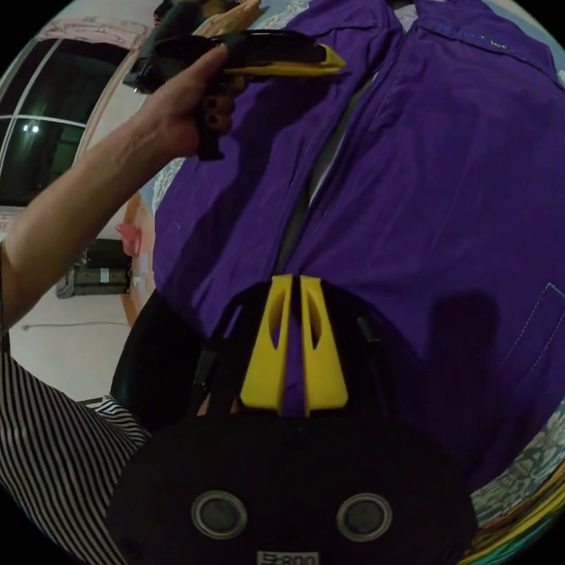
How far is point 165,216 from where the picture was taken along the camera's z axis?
345 mm

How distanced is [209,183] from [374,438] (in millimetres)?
327

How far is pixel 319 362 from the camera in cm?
7.0

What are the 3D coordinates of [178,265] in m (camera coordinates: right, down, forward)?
(-0.167, -0.028, 0.296)

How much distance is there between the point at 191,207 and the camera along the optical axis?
0.960 feet

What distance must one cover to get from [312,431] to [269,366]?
30 millimetres

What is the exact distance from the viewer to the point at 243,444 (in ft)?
0.14

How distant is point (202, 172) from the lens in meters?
0.28

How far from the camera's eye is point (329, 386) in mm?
62

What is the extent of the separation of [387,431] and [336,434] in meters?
0.01

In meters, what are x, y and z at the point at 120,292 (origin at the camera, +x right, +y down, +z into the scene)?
(-2.206, 0.134, 2.202)

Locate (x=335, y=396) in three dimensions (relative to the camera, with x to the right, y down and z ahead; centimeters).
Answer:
(1.8, 3.9, 5.9)

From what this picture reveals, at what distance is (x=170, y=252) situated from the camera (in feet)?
1.04

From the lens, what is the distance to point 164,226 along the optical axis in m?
0.34

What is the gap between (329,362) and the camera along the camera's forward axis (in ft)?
0.23
